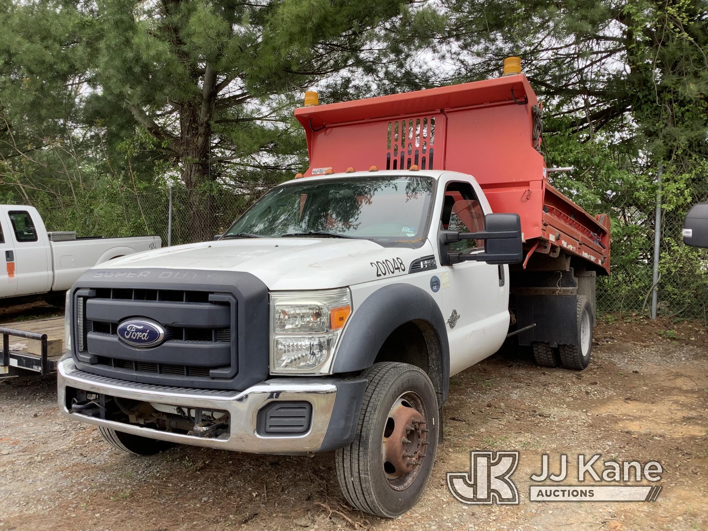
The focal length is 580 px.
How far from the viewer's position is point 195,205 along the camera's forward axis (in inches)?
425

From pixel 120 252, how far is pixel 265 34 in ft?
14.1

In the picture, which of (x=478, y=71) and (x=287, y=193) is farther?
(x=478, y=71)

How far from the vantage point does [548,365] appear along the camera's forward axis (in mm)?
6781

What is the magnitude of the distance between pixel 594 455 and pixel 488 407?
4.21ft

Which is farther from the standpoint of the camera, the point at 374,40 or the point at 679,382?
the point at 374,40

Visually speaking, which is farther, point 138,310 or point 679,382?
point 679,382

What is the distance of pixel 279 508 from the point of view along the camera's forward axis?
339 cm

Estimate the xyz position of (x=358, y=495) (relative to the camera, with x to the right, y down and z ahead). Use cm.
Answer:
(2, 120, 301)

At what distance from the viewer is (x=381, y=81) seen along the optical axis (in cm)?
952

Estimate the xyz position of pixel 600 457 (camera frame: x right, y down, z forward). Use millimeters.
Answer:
(1759, 1368, 4121)

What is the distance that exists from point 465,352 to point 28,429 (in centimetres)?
363

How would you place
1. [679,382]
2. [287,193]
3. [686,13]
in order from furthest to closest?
[686,13], [679,382], [287,193]

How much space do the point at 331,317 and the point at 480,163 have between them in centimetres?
311

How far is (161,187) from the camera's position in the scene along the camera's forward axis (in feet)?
38.4

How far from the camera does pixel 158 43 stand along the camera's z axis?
8.00 metres

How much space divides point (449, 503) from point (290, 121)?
23.1ft

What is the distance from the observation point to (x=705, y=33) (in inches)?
333

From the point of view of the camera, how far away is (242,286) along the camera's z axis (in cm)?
280

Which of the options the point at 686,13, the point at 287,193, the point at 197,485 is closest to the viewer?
the point at 197,485

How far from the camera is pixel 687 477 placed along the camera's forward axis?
382 cm

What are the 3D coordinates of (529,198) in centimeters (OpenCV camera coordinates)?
(153, -58, 504)

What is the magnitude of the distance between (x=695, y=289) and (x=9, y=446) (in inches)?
359
